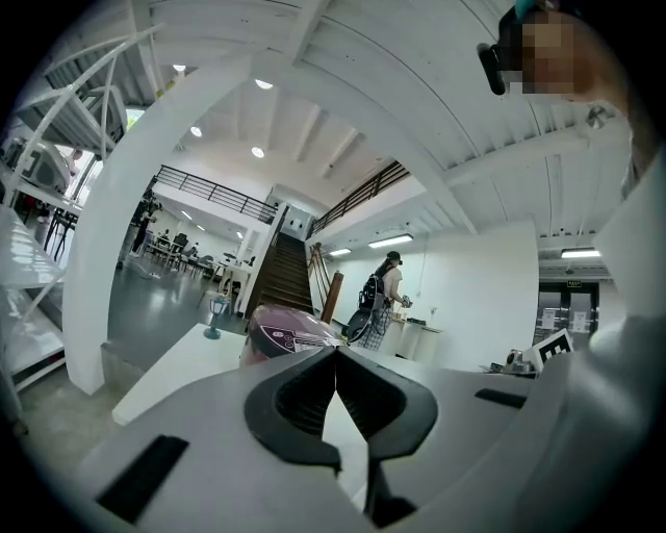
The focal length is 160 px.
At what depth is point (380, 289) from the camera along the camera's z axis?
75.00 inches

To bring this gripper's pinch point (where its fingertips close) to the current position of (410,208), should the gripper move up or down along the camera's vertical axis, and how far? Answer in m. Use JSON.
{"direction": "up", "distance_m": 0.998}

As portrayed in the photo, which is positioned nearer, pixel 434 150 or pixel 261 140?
pixel 434 150

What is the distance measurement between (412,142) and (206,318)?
3251 millimetres

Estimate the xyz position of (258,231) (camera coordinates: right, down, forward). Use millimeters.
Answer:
(-3023, -1567, 5977)

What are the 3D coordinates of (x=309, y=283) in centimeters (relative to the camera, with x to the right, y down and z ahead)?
(-63.7, 37.8, 427.7)

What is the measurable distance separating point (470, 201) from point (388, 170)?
6.086ft

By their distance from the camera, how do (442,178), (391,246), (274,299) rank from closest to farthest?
(442,178)
(274,299)
(391,246)

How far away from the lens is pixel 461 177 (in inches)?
53.20

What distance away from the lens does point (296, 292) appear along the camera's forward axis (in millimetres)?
3702

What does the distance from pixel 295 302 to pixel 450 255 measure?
10.504 feet

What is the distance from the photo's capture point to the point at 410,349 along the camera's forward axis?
2425 millimetres

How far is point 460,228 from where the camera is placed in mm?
2348

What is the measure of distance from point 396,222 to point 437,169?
1571 mm

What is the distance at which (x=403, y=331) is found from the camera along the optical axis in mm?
2705

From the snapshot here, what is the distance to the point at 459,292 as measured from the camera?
82.21 inches

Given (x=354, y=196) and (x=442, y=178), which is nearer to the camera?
(x=442, y=178)

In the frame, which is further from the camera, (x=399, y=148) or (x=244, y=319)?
(x=244, y=319)

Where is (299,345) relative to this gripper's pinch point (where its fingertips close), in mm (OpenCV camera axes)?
(-77, 102, 193)

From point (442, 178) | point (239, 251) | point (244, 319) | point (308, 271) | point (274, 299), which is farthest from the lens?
point (239, 251)

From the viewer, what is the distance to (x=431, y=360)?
6.090 feet

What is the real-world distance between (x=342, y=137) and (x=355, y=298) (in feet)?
19.45

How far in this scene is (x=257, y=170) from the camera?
6.01 metres

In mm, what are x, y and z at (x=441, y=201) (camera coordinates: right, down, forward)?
(1678, -1059, 2032)

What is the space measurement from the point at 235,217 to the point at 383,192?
5726mm

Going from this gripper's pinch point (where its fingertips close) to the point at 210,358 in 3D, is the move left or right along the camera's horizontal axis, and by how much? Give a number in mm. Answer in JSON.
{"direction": "left", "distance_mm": 416}

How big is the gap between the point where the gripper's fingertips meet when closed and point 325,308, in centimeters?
295.9
